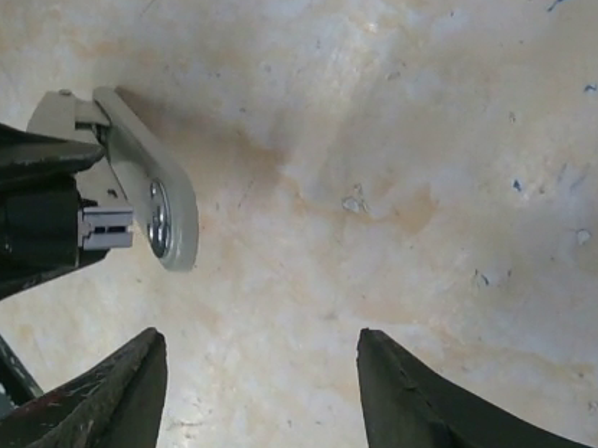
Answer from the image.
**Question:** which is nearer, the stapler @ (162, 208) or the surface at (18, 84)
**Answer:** The stapler @ (162, 208).

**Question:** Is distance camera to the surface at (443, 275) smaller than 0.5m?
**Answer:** Yes.

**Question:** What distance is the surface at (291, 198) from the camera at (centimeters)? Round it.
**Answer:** 24cm.

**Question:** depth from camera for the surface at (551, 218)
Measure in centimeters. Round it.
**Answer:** 18cm.

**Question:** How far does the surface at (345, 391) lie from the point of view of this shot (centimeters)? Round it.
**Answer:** 24cm.

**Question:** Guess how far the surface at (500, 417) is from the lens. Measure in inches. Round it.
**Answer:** 3in.

